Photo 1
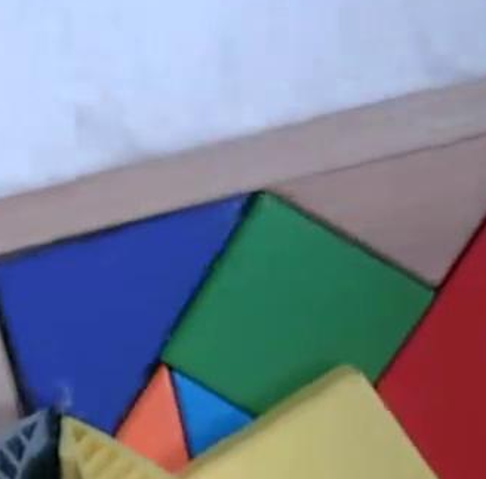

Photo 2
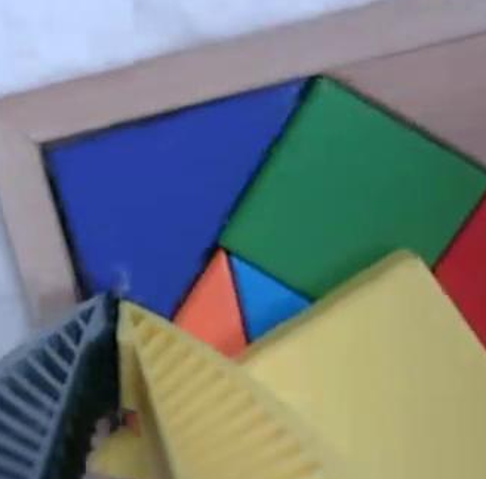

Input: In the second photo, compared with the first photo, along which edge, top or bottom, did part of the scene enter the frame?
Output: bottom
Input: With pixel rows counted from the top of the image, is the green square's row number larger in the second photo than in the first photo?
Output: no
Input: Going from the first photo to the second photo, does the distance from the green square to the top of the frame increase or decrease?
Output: decrease
